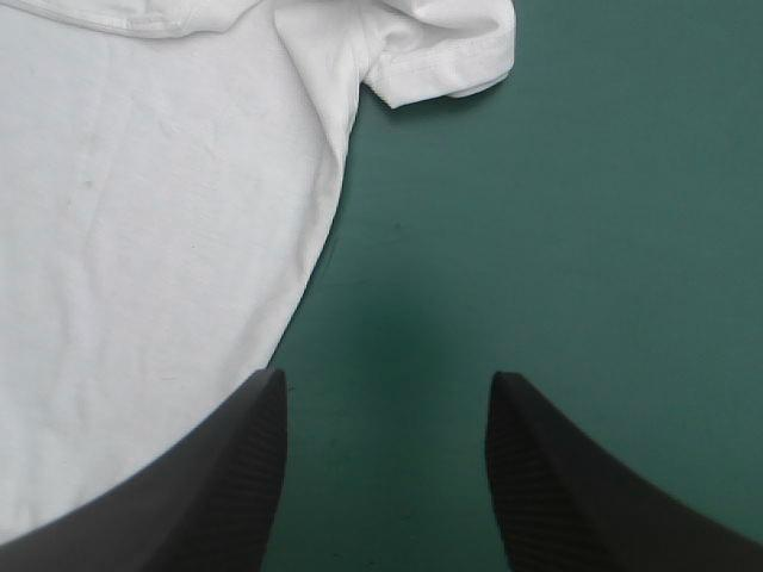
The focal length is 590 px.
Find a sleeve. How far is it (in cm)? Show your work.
Position in the image: (430, 48)
Opposite edges: (366, 54), (513, 54)
Apparent span = 513 - 366 = 147 px
Real span ≈ 7.6 cm
Depth = focal length * real span / apparent span = 590 * 7.6 / 147 = 30.5 cm
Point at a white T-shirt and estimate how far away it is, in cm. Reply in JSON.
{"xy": [175, 130], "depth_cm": 32.4}
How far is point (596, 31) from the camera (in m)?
0.328
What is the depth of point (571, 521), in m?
0.075
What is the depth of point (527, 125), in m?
0.325
